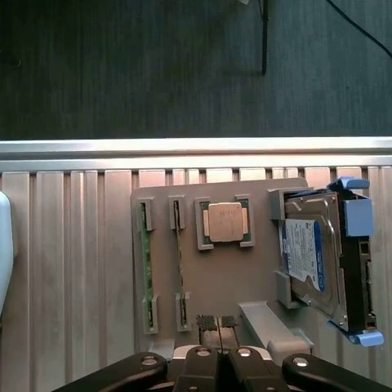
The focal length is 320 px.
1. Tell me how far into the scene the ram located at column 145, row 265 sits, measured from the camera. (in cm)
Close to 34.7 cm.
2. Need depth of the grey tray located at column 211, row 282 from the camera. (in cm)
The camera is 36.9 cm from the grey tray located at column 211, row 282.
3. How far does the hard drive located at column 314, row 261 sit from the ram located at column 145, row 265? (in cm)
roughly 17.3 cm
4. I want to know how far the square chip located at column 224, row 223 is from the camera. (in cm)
It's 36.0 cm away.
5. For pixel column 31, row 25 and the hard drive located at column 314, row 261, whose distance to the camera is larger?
Pixel column 31, row 25 is further.
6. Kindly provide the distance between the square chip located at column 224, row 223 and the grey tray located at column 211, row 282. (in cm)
Straight line: 7.1 cm.
